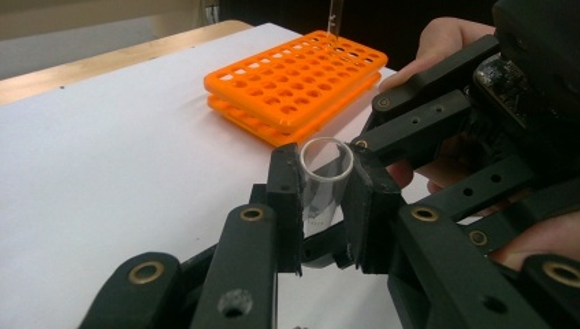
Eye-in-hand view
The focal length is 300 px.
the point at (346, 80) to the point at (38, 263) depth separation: 14.8 cm
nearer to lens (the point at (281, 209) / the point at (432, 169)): the point at (281, 209)
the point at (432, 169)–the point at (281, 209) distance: 11.2 cm
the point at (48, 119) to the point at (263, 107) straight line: 23.2 cm
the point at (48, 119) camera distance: 31.3 cm
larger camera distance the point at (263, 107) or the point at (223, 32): the point at (223, 32)
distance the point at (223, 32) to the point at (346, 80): 35.6 cm
